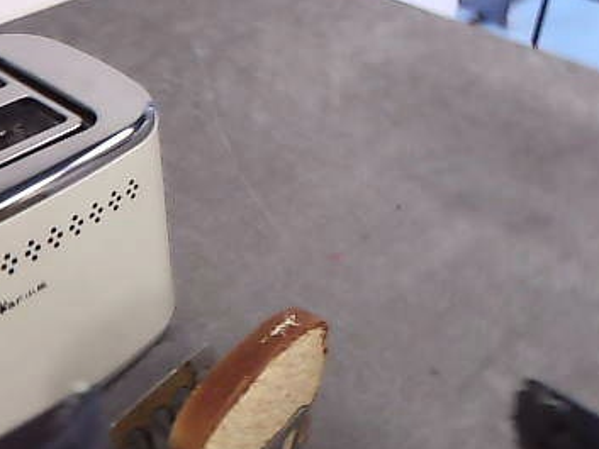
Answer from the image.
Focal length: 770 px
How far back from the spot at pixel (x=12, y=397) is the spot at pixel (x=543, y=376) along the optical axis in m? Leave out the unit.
0.100

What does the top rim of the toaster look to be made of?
Shiny metal, probably steel or chrome

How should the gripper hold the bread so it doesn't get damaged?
Grip it lightly across its flat faces so it doesn't get crushed or torn.

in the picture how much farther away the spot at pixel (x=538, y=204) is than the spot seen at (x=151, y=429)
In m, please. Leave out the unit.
0.197

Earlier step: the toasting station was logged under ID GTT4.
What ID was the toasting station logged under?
It was logged under GTT4.

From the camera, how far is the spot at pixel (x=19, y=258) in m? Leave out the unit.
0.375

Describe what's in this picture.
A cream toaster with a shiny metal top sits on a grey surface, with a slice of bread held near the bottom of the view.

